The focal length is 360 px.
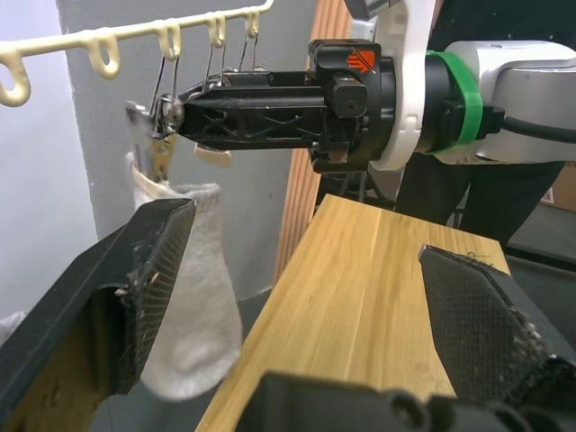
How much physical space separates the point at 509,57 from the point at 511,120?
0.028 metres

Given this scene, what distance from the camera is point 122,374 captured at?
6.5 cm

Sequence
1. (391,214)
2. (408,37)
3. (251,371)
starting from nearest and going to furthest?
1. (408,37)
2. (251,371)
3. (391,214)

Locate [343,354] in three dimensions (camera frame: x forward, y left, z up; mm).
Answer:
(346, -52, -135)

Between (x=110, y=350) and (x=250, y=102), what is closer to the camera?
(x=110, y=350)

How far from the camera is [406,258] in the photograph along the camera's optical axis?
47.1cm

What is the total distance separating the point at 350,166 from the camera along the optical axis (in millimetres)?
161

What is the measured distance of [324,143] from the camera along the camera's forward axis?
0.147 m

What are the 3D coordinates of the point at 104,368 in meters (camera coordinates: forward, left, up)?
(0.063, 0.034, -0.027)

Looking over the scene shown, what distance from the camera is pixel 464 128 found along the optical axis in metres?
0.150

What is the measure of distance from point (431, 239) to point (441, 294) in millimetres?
450

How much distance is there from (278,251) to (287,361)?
0.251 m

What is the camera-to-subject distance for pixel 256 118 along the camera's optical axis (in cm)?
13.6

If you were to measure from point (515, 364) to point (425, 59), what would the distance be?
0.127 meters

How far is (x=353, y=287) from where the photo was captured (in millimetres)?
426

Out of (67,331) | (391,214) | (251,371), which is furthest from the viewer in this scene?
(391,214)

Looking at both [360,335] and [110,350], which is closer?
[110,350]

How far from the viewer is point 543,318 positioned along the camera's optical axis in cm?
6.7

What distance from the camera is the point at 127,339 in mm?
63

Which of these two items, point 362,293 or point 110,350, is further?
point 362,293

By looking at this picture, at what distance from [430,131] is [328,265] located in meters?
0.324

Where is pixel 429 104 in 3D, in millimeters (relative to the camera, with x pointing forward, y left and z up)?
(149, -59, 48)
